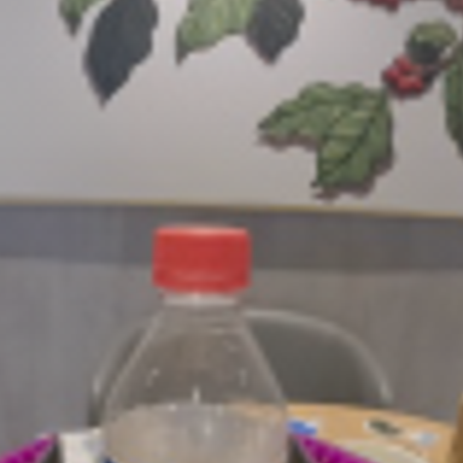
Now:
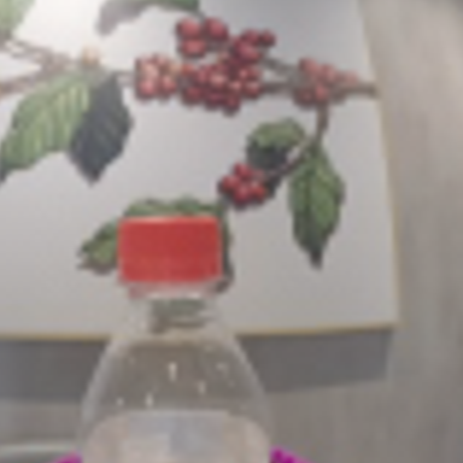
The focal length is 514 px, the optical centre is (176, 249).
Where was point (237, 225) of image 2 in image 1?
[399, 113]
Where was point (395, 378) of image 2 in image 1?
out of view
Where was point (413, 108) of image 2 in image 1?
out of view
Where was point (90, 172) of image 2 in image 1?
[267, 55]
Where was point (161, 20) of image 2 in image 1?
out of view
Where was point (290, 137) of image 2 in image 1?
[443, 38]
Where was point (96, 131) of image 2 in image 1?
[272, 18]
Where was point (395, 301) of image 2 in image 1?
out of view
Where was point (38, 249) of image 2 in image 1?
[218, 124]
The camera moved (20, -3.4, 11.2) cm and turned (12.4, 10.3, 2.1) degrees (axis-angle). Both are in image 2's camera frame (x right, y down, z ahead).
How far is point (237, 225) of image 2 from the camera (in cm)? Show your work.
Match in image 1: (399, 113)
Lens distortion: too large to triangulate
Depth ≈ 130.6 cm
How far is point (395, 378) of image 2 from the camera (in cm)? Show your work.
Match in image 1: out of view, so can't triangulate
Depth ≈ 136.8 cm
